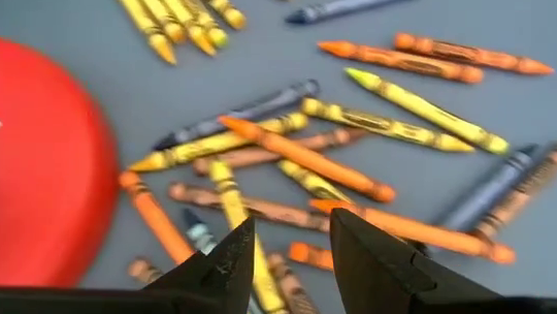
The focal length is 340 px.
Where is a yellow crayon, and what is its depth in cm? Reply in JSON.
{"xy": [385, 126], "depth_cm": 17.4}
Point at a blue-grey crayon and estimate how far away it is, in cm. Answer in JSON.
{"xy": [318, 12], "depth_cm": 19.6}
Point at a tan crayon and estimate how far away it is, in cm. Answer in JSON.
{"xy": [244, 157], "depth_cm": 16.5}
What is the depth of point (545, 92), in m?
0.193
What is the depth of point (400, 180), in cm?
17.2
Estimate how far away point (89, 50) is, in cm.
18.7
